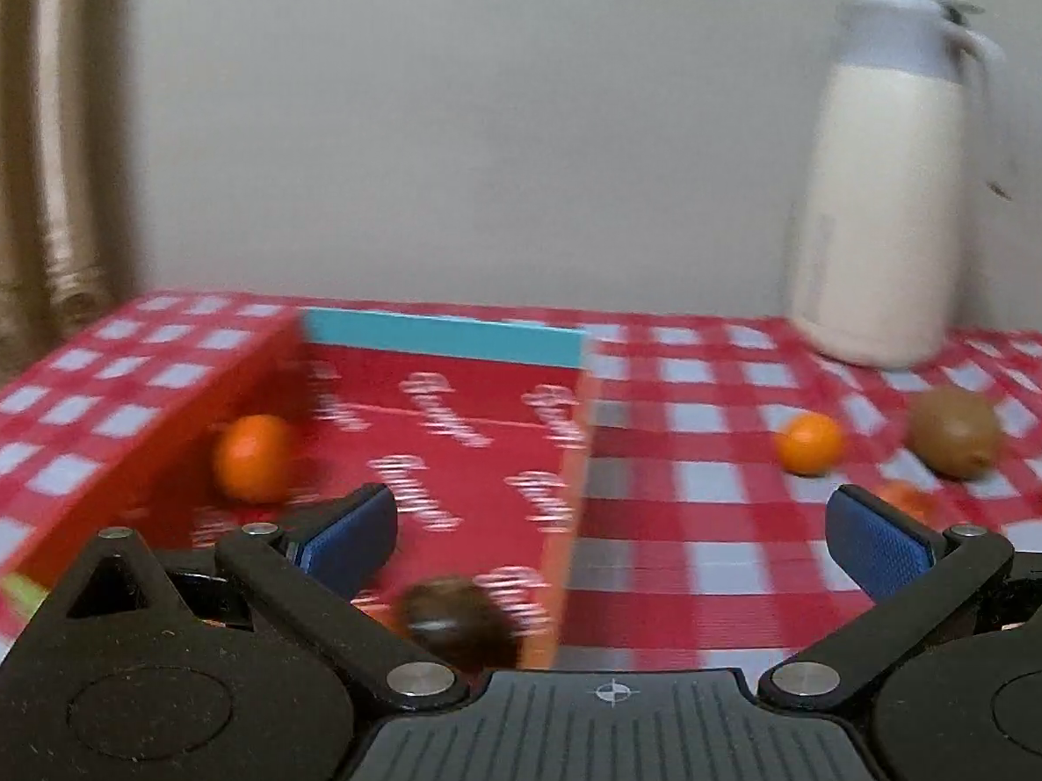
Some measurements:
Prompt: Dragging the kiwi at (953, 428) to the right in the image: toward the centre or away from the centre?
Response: away from the centre

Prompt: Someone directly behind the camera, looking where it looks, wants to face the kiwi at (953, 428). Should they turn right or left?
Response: right

